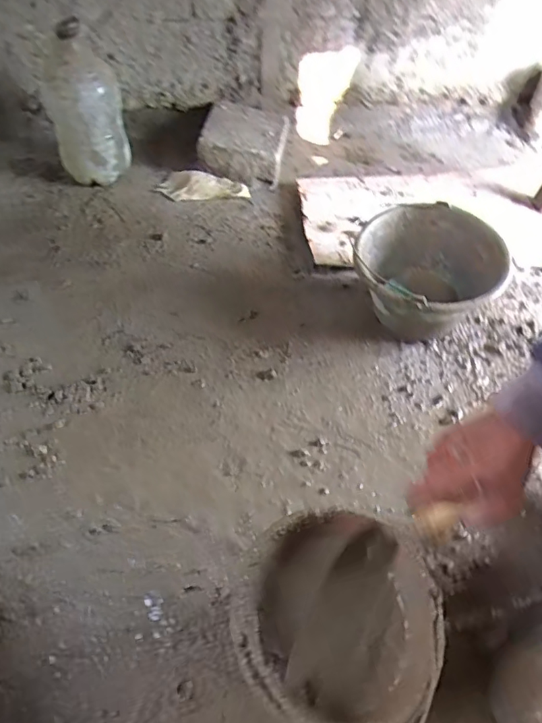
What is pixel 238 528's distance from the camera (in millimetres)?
782

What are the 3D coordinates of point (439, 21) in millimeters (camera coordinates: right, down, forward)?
(416, -840, 1258)

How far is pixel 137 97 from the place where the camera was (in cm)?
124.9

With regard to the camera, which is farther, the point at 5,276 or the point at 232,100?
the point at 232,100

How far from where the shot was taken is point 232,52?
1227 mm

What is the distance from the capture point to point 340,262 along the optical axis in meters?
1.091

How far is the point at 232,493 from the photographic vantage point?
0.812 m

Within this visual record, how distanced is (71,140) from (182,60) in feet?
1.133

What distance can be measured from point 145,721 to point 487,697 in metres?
0.439

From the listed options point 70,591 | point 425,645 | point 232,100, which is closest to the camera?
point 425,645

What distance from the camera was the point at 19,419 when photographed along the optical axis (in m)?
0.861

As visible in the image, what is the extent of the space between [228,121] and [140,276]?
445 mm

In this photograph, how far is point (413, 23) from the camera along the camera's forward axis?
125.2cm

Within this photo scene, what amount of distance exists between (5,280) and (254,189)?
596 mm

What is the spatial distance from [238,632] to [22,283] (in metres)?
0.788

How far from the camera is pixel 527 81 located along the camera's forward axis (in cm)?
139.8

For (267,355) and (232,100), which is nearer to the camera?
(267,355)

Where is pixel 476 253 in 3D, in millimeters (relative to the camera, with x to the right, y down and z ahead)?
(429, -225, 1059)

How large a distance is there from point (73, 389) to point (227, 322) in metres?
0.313

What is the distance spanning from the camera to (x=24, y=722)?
63.7cm

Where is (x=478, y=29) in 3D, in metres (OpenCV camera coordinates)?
(0.528, -0.842, 1.290)

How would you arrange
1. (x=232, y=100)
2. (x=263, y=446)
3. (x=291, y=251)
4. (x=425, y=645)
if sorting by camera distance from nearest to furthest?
1. (x=425, y=645)
2. (x=263, y=446)
3. (x=291, y=251)
4. (x=232, y=100)

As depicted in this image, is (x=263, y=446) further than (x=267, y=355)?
No
